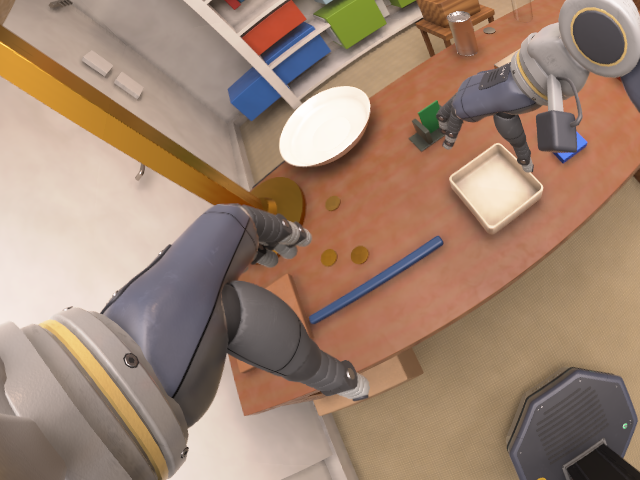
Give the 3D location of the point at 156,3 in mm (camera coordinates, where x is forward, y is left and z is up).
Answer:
(1571, 1395, 2017)

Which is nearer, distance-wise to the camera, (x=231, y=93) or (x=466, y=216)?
(x=466, y=216)

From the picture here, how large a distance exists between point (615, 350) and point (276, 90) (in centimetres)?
280.4

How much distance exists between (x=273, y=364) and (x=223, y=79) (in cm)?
298.3

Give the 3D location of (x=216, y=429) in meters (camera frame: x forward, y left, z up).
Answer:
(0.754, 0.338, -0.619)

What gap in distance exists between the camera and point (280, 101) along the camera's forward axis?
2592mm

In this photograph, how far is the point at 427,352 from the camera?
3.836ft

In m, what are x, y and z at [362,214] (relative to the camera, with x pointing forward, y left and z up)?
(0.680, -0.102, 0.061)

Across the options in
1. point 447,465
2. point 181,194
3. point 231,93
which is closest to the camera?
point 447,465

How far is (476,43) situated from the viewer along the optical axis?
63.4 centimetres

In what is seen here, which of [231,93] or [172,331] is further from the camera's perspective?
[231,93]

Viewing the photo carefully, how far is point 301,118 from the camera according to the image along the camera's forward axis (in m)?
0.900

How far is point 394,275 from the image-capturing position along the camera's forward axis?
1.877 feet

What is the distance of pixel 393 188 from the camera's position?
0.659 metres

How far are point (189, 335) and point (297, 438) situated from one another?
4.074 feet

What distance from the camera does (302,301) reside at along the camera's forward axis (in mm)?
682

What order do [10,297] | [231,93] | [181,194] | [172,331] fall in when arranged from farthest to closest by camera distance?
[231,93] → [181,194] → [10,297] → [172,331]

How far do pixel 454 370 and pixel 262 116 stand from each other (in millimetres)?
2672

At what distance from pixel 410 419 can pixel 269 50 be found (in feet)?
9.082

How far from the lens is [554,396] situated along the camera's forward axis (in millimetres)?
636

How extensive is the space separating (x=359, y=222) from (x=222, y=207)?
1.854ft

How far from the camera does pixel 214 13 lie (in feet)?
4.905

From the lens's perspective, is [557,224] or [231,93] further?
[231,93]
